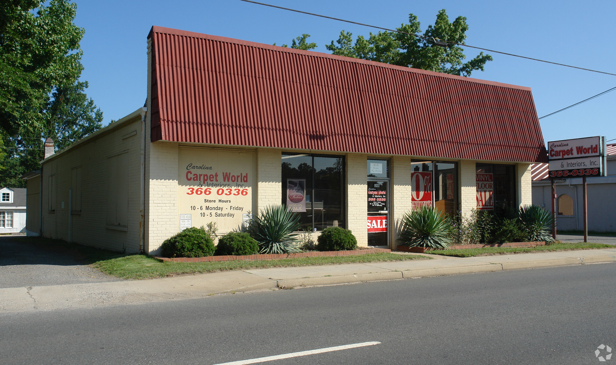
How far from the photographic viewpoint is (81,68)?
68.7 ft

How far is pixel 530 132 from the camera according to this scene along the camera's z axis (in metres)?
19.5

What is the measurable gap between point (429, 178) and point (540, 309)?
34.8 feet

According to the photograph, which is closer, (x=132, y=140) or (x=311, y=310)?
(x=311, y=310)

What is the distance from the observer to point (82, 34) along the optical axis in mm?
20578

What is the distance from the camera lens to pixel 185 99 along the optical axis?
1293 cm

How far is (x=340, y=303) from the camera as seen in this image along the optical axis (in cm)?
795

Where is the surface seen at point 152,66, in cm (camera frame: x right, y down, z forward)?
(-439, -328, 1333)

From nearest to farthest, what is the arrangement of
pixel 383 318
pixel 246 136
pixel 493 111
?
pixel 383 318
pixel 246 136
pixel 493 111

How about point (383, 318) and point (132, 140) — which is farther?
point (132, 140)

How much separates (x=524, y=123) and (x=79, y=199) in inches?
732

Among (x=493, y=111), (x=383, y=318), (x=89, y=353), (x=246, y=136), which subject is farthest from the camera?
(x=493, y=111)

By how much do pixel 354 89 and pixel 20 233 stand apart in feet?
156

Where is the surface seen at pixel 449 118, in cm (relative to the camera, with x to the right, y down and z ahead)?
(532, -240, 1770)

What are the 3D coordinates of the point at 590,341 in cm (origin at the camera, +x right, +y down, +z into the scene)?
(342, 192, 570)

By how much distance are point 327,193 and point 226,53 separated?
5.45m

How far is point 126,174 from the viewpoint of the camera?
47.5 feet

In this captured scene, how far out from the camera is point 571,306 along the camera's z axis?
7.64 metres

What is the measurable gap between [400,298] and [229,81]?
8.44 metres

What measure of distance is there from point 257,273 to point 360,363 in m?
5.95

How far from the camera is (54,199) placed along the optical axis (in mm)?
23766

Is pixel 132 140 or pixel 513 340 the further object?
pixel 132 140

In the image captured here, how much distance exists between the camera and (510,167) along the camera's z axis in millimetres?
19656
